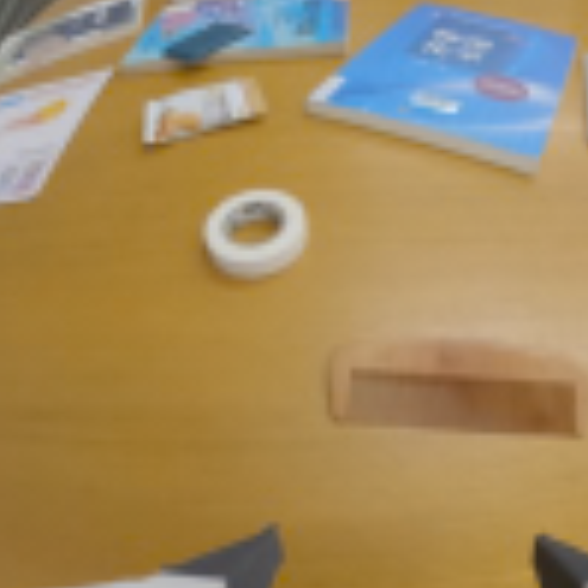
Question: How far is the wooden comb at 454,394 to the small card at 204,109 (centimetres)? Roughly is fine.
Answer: About 33 cm

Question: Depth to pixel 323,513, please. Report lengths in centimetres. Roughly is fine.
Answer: About 23 cm

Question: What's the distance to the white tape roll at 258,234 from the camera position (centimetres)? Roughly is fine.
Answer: About 35 cm

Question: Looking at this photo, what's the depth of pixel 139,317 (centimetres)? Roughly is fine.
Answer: About 31 cm

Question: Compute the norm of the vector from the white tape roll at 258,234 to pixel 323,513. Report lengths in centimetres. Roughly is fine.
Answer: About 19 cm

